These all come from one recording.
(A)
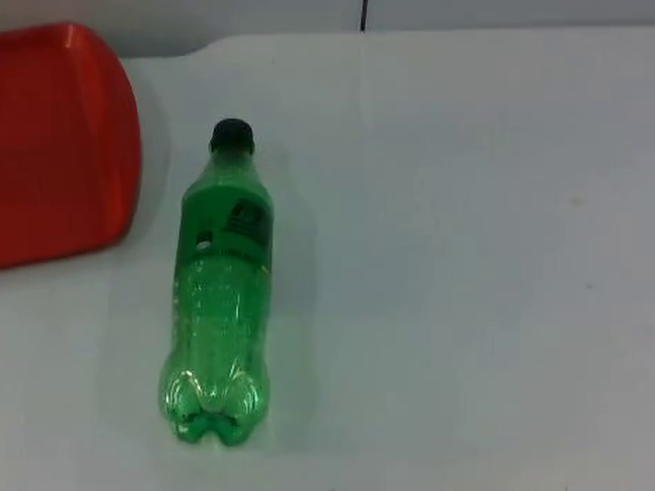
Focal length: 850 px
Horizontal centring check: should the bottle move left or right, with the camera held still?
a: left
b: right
b
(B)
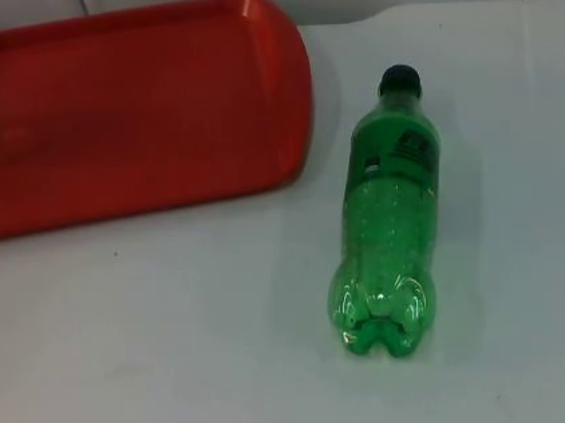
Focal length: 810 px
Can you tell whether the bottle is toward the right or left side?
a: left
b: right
b
